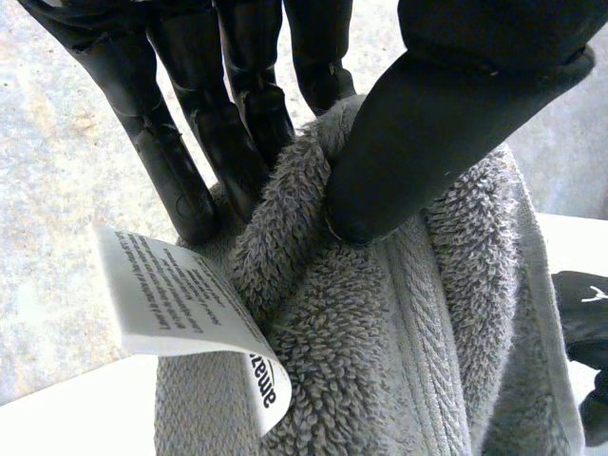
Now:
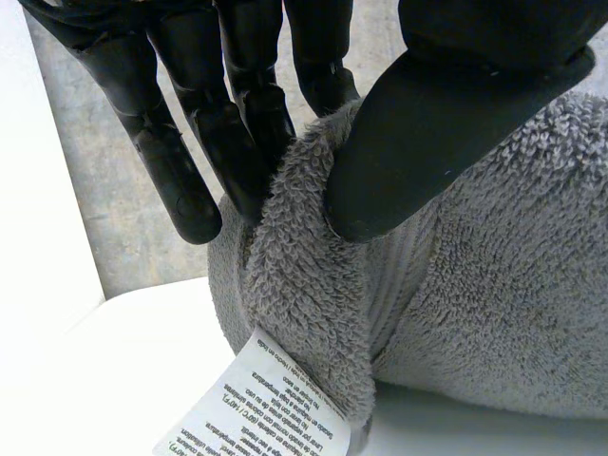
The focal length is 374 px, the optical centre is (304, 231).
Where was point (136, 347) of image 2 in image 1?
out of view
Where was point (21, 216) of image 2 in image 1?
out of view
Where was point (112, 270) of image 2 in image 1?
out of view
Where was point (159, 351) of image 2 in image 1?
out of view
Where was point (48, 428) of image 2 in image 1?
out of view
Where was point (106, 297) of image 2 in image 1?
out of view
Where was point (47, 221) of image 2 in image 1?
out of view
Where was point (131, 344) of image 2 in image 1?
out of view
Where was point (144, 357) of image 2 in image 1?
out of view
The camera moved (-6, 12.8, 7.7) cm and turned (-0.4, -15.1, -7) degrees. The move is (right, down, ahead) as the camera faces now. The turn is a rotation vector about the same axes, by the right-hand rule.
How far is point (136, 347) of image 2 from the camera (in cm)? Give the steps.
Match in image 1: out of view, so can't triangulate
Depth ≈ 44.2 cm
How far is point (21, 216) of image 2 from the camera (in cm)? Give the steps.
Match in image 1: out of view, so can't triangulate
Depth ≈ 47.5 cm
